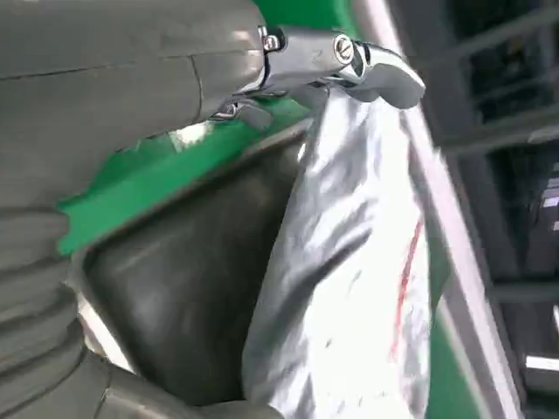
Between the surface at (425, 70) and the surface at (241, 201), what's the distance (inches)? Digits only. 93.4
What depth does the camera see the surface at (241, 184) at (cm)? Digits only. 26.2
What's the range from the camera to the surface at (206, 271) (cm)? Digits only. 22.6
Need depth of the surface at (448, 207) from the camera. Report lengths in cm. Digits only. 232.5
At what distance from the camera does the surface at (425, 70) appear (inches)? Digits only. 89.7
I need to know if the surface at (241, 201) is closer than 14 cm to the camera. no
